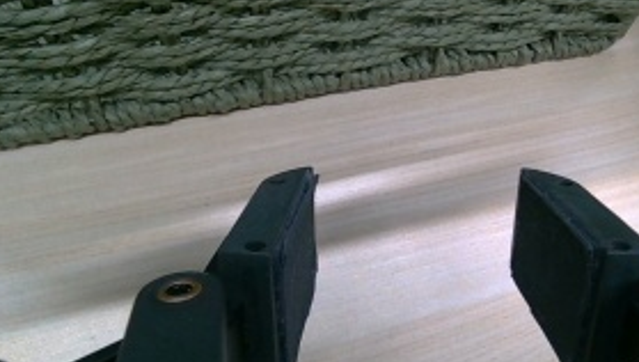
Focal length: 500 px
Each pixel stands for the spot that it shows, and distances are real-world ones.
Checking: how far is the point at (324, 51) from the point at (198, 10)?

Around 41 mm.

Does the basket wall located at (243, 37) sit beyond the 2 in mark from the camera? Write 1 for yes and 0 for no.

1

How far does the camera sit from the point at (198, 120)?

Around 166 mm.

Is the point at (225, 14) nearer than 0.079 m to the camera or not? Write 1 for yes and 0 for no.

0

